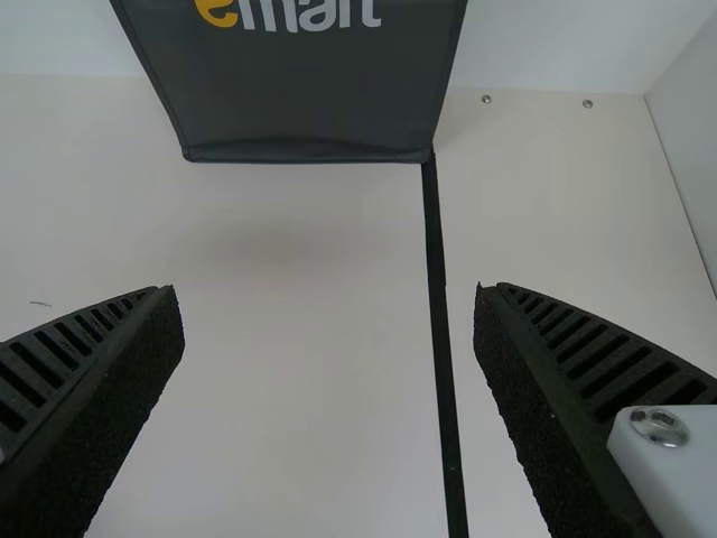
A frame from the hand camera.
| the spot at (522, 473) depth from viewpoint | 0.398 m. |
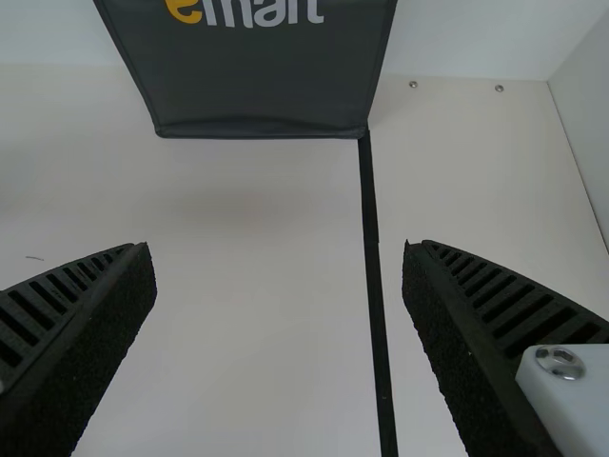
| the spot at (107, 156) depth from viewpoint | 0.507 m. |
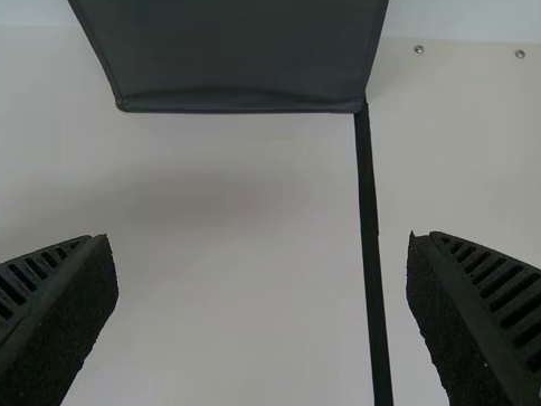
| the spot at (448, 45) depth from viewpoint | 0.593 m. |
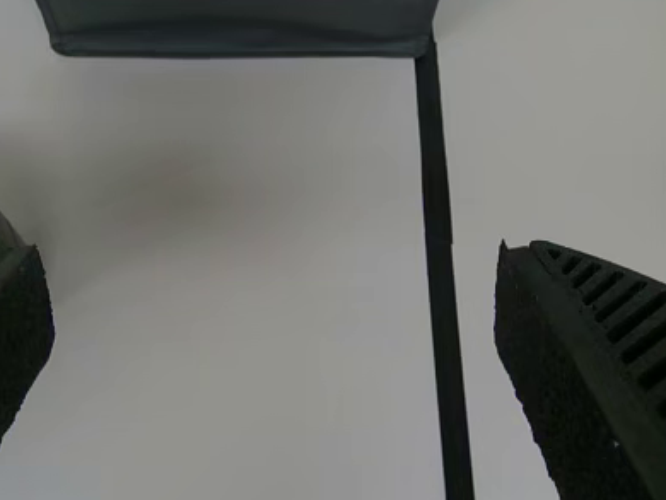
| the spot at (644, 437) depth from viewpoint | 0.073 m. |
